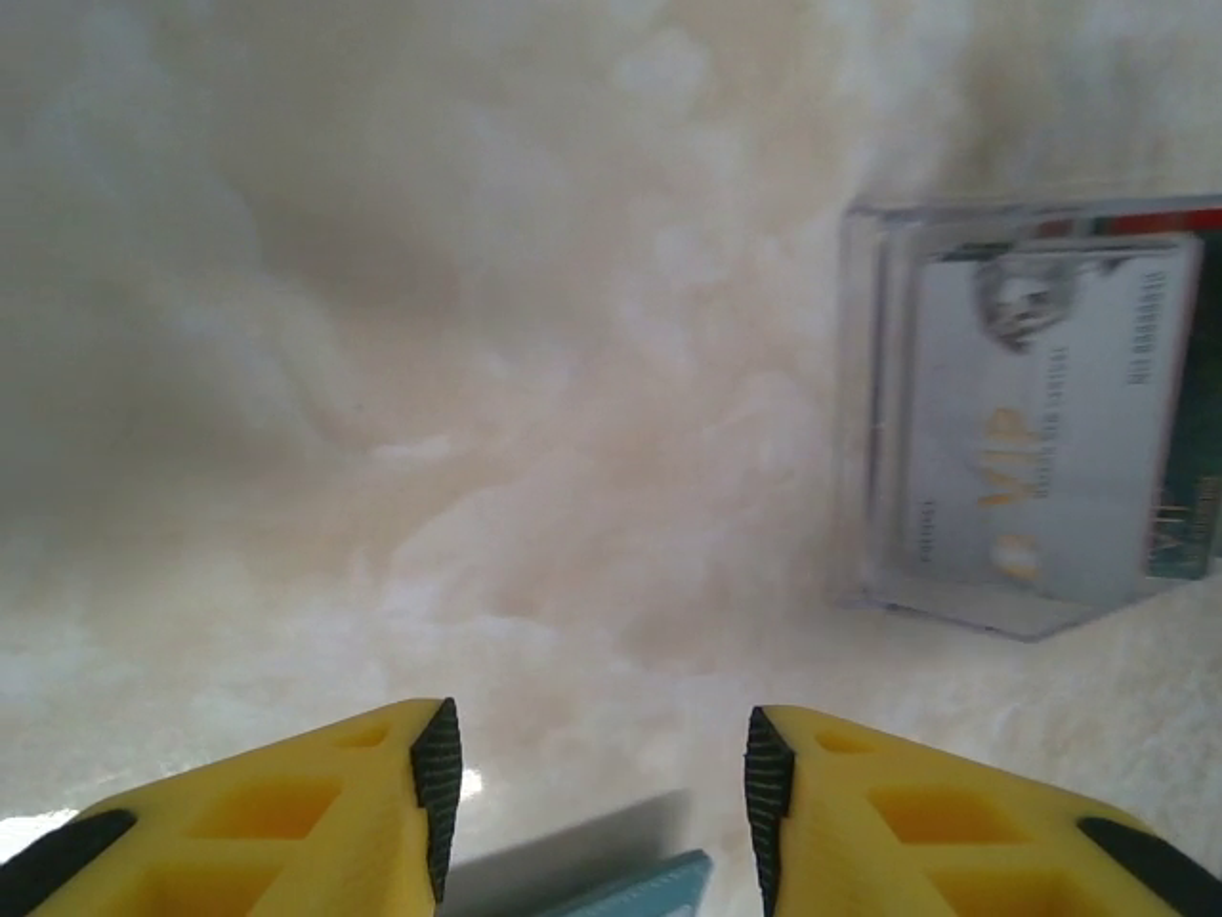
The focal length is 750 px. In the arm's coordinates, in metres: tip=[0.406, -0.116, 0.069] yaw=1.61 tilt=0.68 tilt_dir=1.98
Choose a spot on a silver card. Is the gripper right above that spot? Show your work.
Silver card: pixel (1041, 430)
Where the gripper would land: (423, 600)
Offset right in the image ≈ 0.145 m
Offset up in the image ≈ 0.022 m
Image right, in the arm's axes = (cos(yaw), sin(yaw)) = (cos(1.61), sin(1.61)) = (-0.039, 0.999)
Image up, in the arm's axes = (-sin(yaw), cos(yaw)) = (-0.999, -0.039)
Move = offset right × image right + offset up × image up = 0.145 × (-0.039, 0.999) + 0.022 × (-0.999, -0.039) = (-0.028, 0.144) m
Goal = tip + move = (0.406, -0.116) + (-0.028, 0.144) = (0.378, 0.028) m
Distance to move = √((-0.028)² + 0.144²) = 0.147 m
Lined up (within 0.02 m)? 0.147 ≥ 0.02, so no
